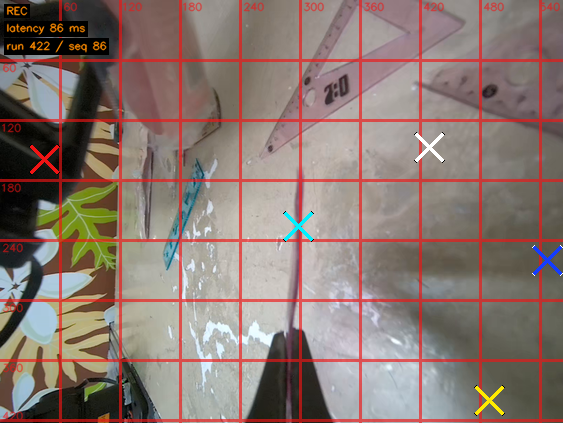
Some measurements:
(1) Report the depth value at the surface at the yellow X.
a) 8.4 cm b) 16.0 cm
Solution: a
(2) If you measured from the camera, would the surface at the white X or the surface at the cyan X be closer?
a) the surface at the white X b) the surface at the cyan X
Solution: a
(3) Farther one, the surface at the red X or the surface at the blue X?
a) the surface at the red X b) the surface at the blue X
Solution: a
